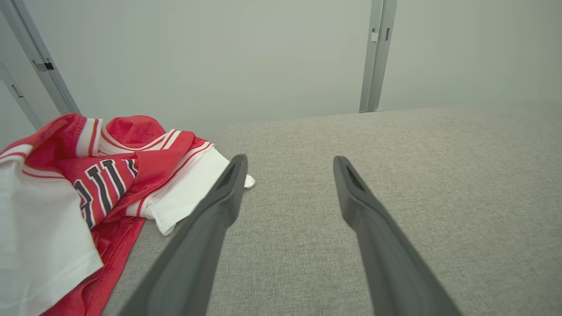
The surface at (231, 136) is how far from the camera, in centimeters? I'd estimate 40.0 cm.
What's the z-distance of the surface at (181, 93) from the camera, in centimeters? The camera is 69.6 cm from the surface at (181, 93).
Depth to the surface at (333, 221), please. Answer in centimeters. Close to 22.3 cm.
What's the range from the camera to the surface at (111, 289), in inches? Roughly 7.2 in.
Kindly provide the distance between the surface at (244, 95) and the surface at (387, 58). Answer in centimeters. It's about 47.9 cm.
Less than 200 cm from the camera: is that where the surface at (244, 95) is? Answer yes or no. yes
